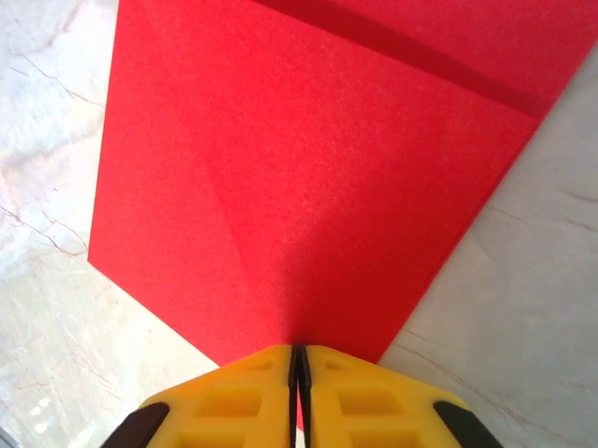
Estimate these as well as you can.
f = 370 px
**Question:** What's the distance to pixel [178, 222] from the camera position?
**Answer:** About 9.6cm.

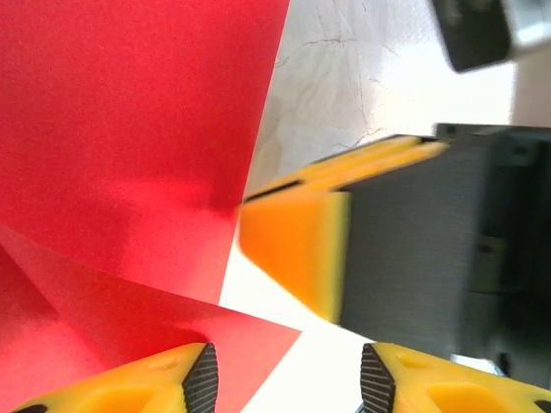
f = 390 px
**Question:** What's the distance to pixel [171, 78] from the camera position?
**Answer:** About 10.5cm.

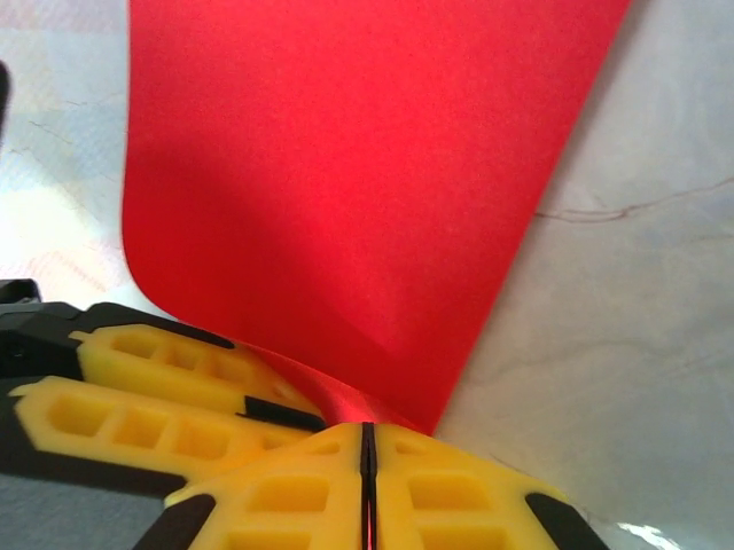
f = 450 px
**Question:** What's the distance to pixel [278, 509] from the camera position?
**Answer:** About 7.1cm.

